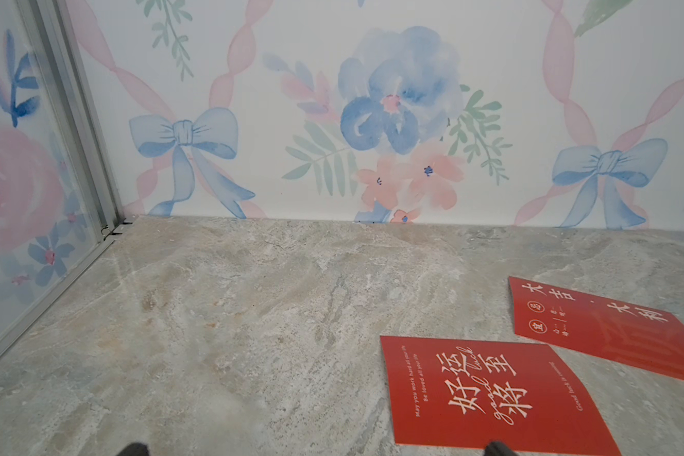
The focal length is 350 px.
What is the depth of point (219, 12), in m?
0.388
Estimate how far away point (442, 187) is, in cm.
48.5
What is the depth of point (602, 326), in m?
0.302
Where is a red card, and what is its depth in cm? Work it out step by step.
Location: (474, 393)
Endpoints: (389, 389), (592, 400)
Size in the image = √((592 − 389)² + (400 − 389)²) = 203 px
Real size ≈ 14.1 cm
Distance from the camera = focal length × real size ÷ size in the image = 350 × 14.1 ÷ 203 = 24.3 cm
